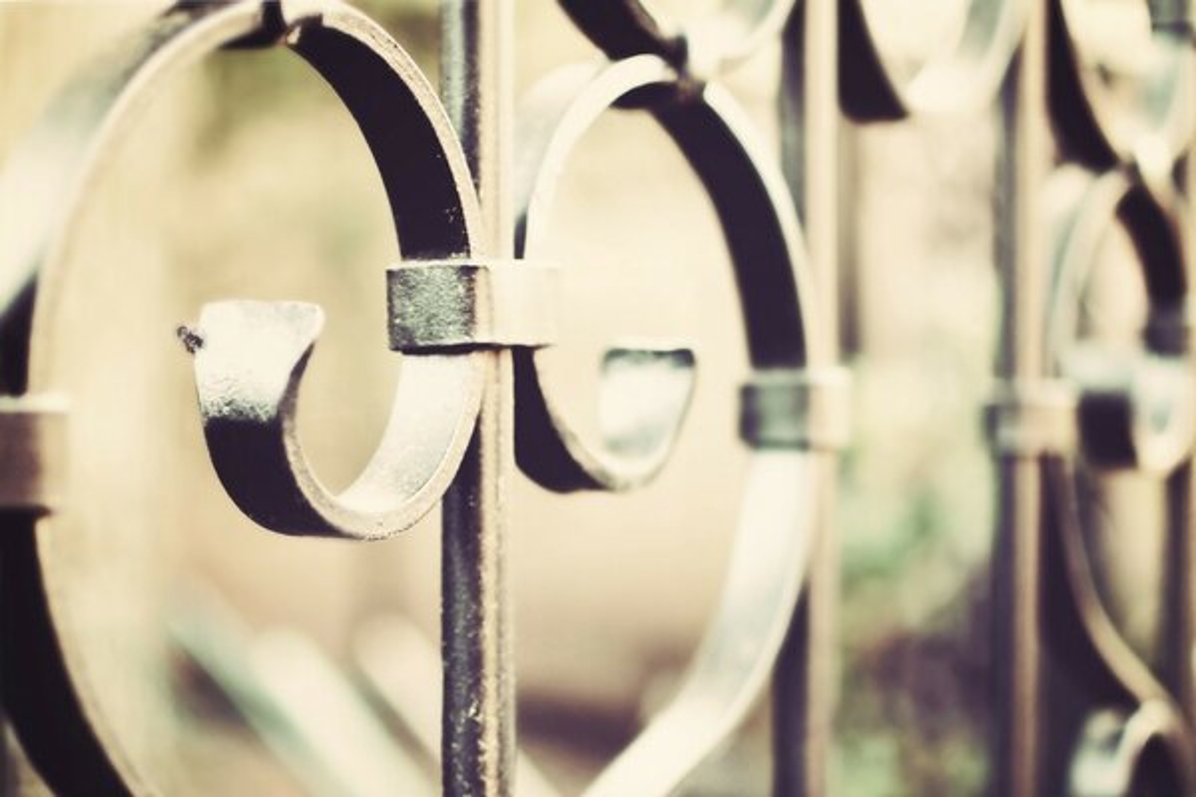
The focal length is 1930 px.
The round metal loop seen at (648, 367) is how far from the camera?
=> about 52.6 cm
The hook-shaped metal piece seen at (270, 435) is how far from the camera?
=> about 42.2 cm
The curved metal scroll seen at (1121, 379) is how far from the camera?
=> about 72.9 cm
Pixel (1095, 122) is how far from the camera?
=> about 72.0 cm
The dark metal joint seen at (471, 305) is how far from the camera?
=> about 47.5 cm
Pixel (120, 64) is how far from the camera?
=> about 43.7 cm
